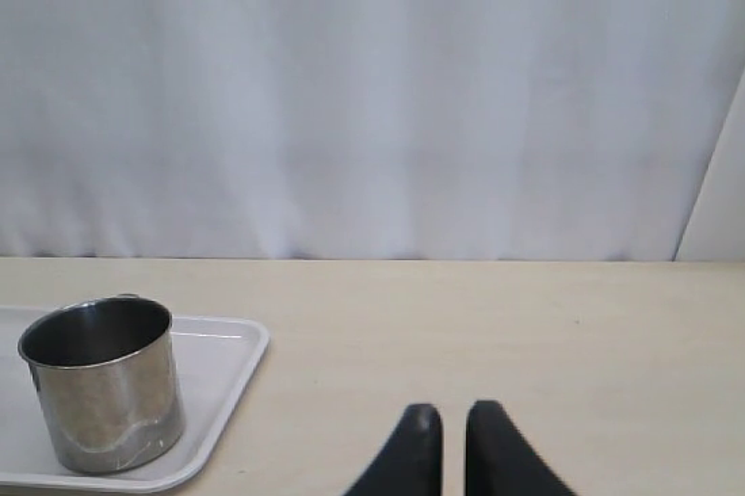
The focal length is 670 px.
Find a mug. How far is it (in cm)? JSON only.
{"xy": [115, 403], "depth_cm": 39.0}
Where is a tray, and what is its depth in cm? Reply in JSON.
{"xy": [218, 351], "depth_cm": 54.1}
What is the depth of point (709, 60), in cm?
64.0
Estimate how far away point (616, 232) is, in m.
0.728
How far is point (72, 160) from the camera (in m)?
0.654
